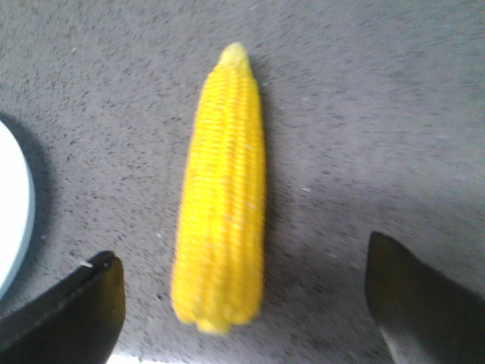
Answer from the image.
the plate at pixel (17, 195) sideways distance from gripper: left 15cm
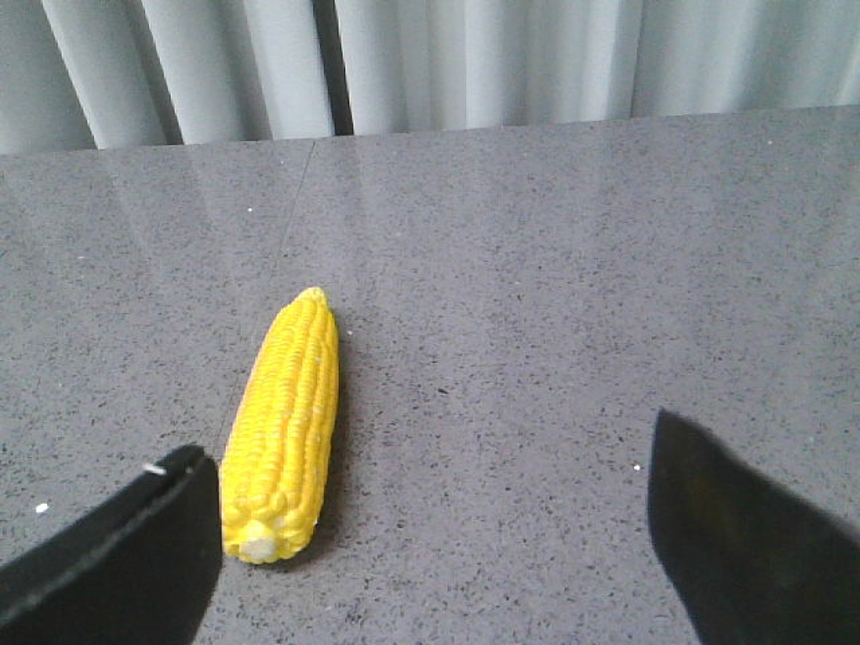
the corn sideways distance from gripper: left 7cm
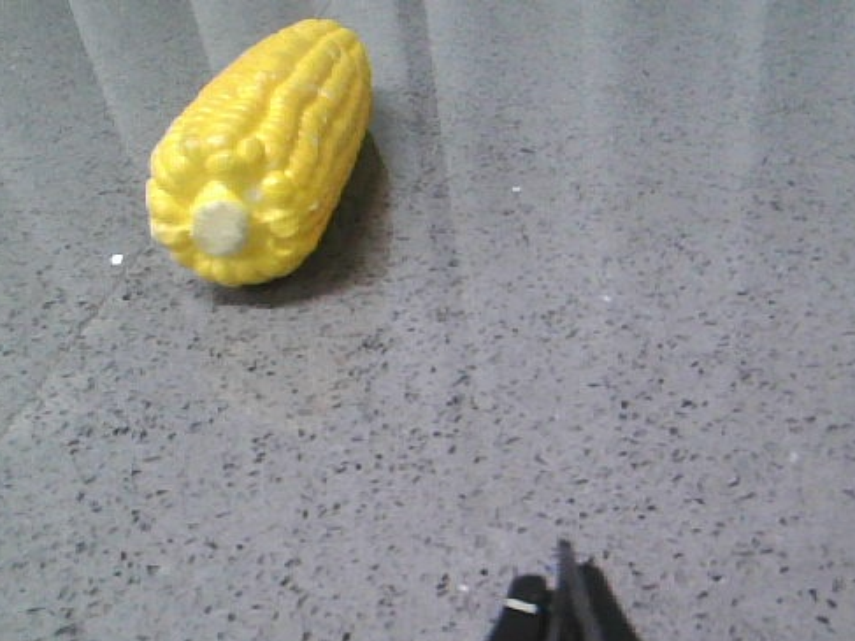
the corn sideways distance from gripper: left 8cm
